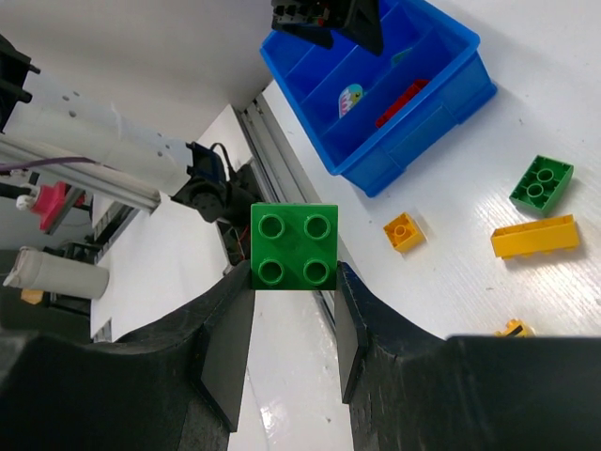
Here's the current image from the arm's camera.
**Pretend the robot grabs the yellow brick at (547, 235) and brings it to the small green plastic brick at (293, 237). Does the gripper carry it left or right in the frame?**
left

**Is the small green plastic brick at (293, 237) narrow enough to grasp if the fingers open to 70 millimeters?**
yes

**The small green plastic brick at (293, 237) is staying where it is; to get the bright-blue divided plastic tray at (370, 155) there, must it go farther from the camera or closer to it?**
closer

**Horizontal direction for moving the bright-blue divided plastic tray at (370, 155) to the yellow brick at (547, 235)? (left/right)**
right

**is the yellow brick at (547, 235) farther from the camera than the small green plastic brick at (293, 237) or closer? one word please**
farther

